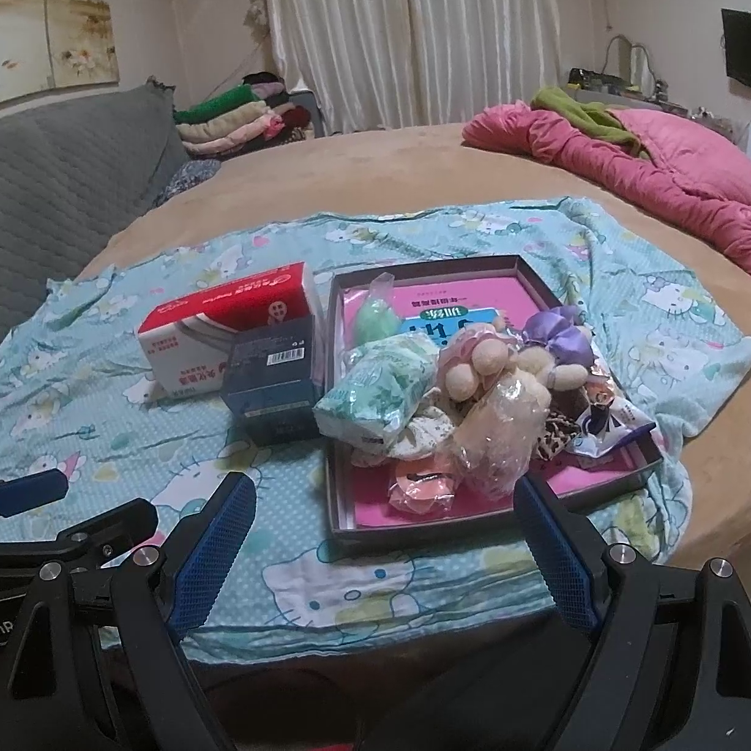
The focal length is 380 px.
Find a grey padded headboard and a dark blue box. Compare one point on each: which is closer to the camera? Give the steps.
Grey padded headboard: at (104, 163), depth: about 86.9 cm
Dark blue box: at (273, 376), depth: about 26.4 cm
Compare the depths: 26.4 < 86.9
Answer: dark blue box
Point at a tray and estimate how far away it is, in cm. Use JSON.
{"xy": [505, 285], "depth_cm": 42.0}
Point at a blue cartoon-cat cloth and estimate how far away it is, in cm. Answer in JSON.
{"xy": [66, 395], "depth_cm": 36.9}
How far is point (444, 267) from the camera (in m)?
0.42
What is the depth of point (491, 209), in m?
0.61
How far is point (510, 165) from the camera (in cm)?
85.7
